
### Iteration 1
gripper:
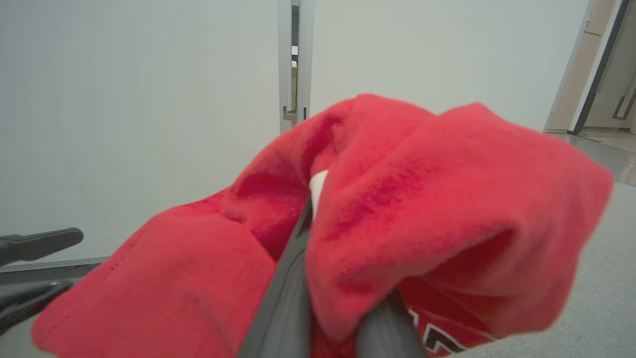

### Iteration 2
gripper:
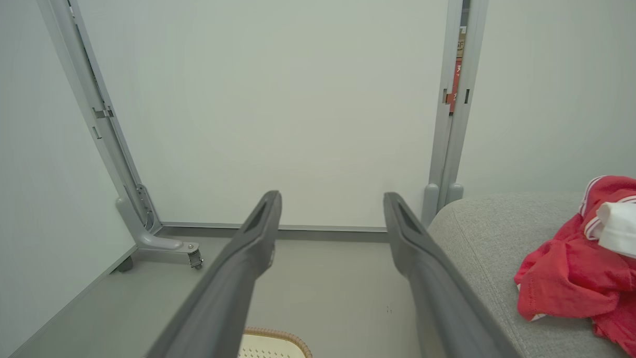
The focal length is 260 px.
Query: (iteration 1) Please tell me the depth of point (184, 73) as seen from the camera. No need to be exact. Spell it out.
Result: Sixty centimetres
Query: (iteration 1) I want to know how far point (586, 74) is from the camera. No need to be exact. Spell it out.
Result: Two hundred seventy-three centimetres
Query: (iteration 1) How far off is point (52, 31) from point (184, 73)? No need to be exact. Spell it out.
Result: Twenty-seven centimetres
